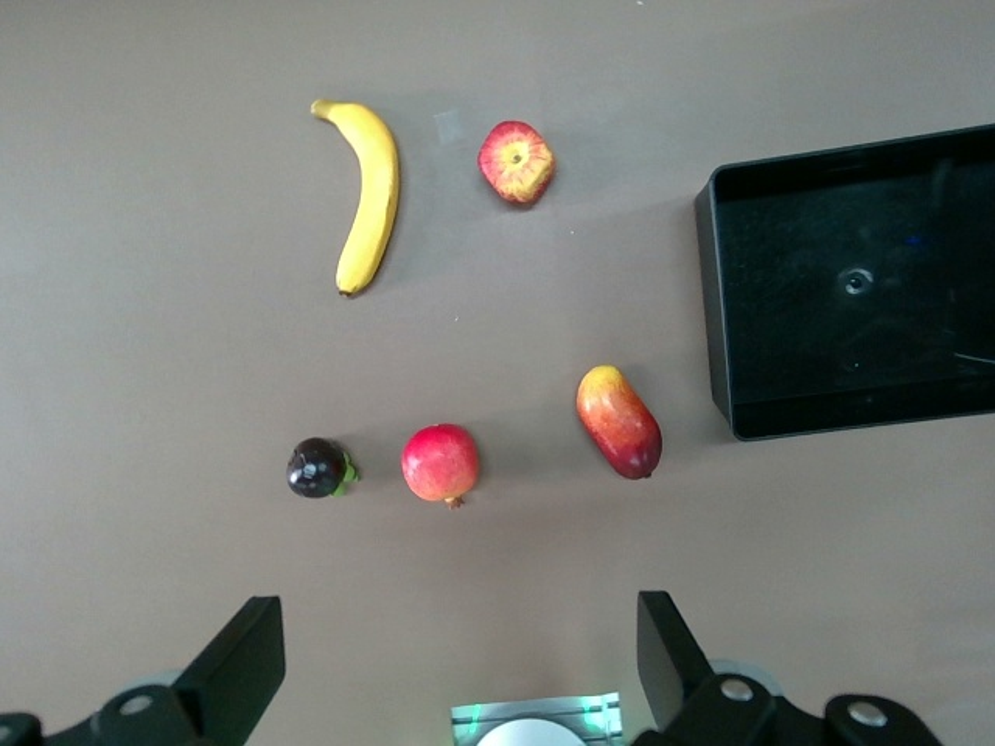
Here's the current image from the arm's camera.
If a strip of tape covers one side edge of the picture far enough to hide the banana but not the red apple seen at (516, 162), which edge is it on: left or right? Return JSON.
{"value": "left"}
If I put my fingers on the left side of the red apple, from the camera's view, are they between the red apple and the banana? Return JSON.
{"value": "yes"}
